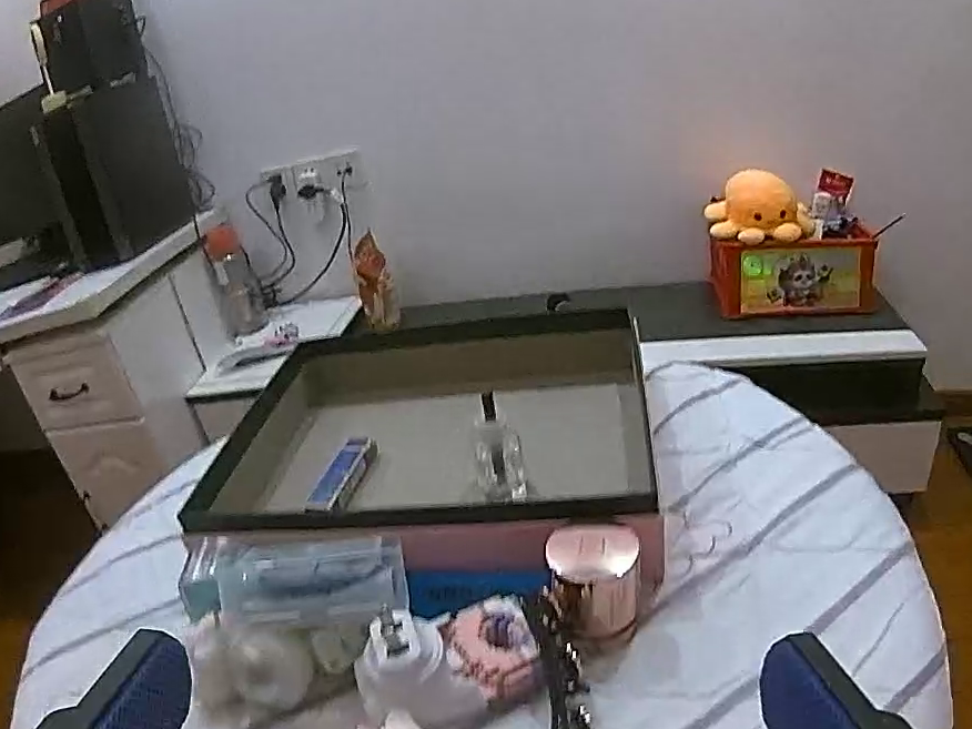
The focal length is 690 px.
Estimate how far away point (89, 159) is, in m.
1.126
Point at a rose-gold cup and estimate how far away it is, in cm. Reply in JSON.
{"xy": [591, 564], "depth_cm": 31.1}
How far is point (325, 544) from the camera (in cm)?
33.8
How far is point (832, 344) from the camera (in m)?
1.119
